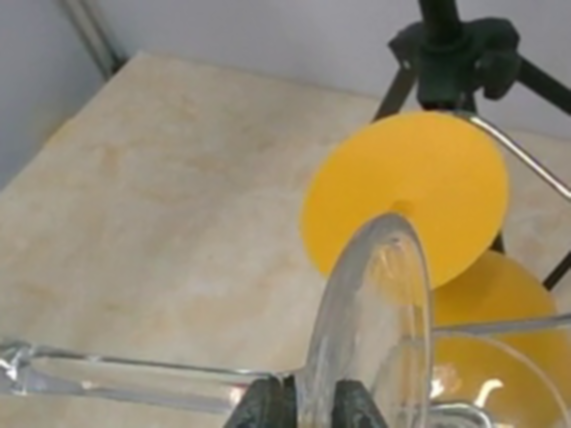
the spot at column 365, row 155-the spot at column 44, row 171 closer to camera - The spot at column 365, row 155.
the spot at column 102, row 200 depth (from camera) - 91.2 cm.
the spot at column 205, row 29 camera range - 97.5 cm.
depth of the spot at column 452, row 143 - 31.4 cm.
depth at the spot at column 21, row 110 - 104.4 cm.
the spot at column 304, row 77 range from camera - 93.5 cm.
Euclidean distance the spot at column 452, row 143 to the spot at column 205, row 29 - 69.8 cm.
